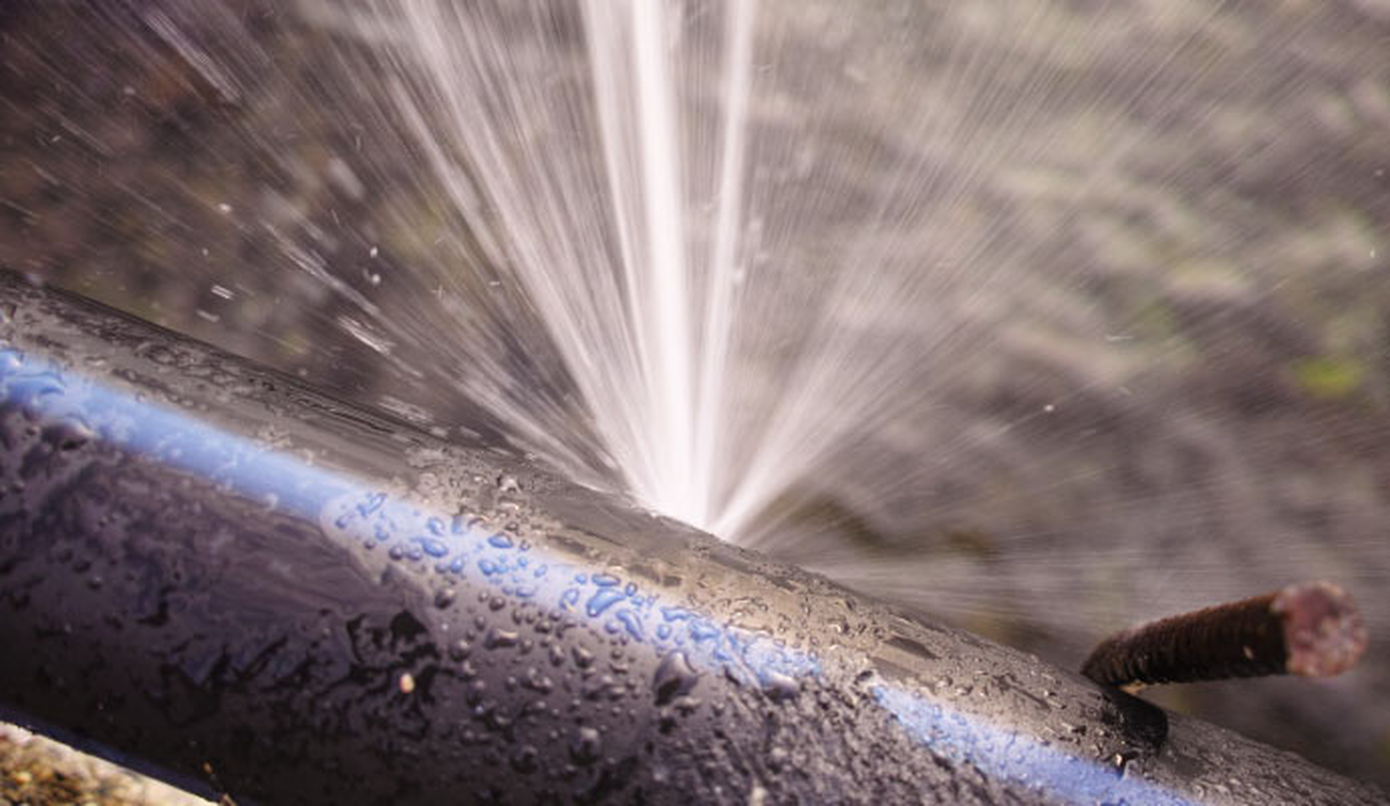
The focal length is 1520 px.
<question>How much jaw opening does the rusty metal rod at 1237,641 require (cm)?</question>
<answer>1.1 centimetres</answer>
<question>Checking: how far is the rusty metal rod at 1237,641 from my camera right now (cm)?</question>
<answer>22.9 centimetres</answer>
